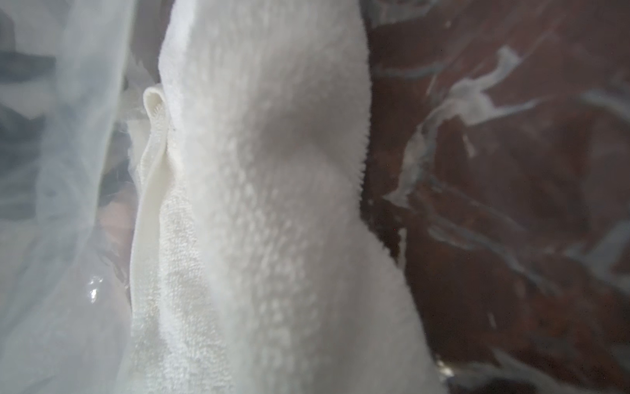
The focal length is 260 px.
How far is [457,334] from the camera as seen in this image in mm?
68

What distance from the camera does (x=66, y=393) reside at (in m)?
0.487

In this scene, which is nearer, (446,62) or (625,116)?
(625,116)

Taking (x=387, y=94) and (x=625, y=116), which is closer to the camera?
(x=625, y=116)

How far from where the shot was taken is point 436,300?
0.072 m

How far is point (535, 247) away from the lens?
5.4cm

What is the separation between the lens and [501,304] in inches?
2.36

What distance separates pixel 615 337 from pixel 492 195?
31 millimetres

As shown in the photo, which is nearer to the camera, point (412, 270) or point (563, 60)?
point (563, 60)

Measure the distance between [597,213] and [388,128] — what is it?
0.049 meters

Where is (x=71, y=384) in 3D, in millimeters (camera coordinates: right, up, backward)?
(-436, -312, -492)

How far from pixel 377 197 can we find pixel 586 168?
0.156 feet

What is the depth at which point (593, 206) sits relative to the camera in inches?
1.85

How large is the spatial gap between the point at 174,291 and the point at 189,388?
0.037 m

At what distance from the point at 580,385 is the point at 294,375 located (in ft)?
0.190

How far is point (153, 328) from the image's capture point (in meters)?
0.134

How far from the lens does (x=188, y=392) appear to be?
0.345 feet

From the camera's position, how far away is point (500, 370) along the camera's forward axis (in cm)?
6.2

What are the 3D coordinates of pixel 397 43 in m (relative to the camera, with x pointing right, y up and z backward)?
(0.023, 0.040, -0.072)

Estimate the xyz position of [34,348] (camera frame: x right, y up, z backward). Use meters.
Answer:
(-0.481, -0.241, -0.471)
